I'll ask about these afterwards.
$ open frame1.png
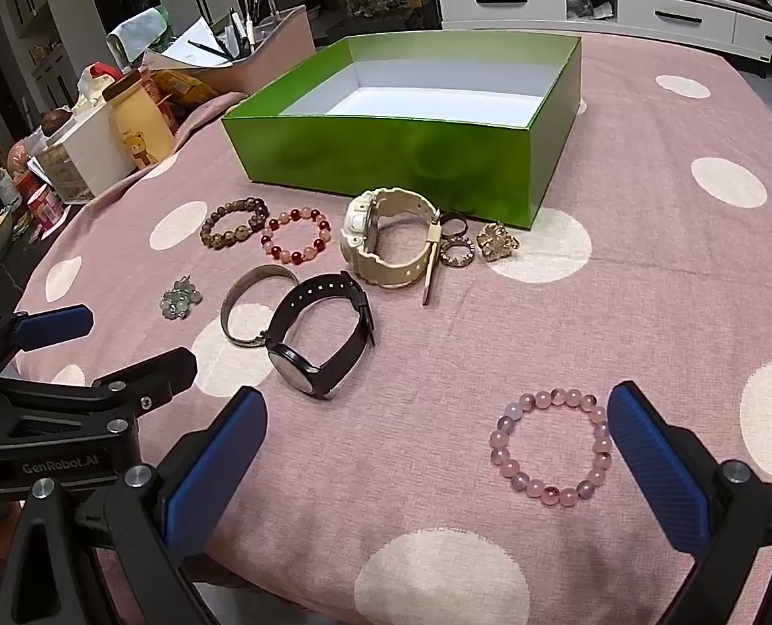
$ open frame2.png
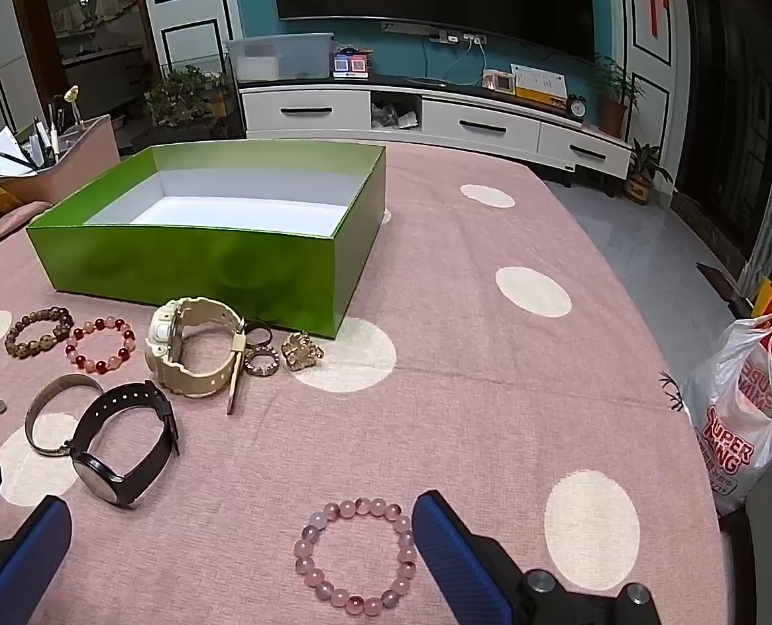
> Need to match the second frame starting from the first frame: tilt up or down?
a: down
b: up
b
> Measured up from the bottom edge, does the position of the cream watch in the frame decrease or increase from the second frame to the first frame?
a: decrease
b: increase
b
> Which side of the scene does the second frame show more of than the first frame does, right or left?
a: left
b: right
b
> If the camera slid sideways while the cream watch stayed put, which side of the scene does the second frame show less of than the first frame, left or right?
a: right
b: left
b
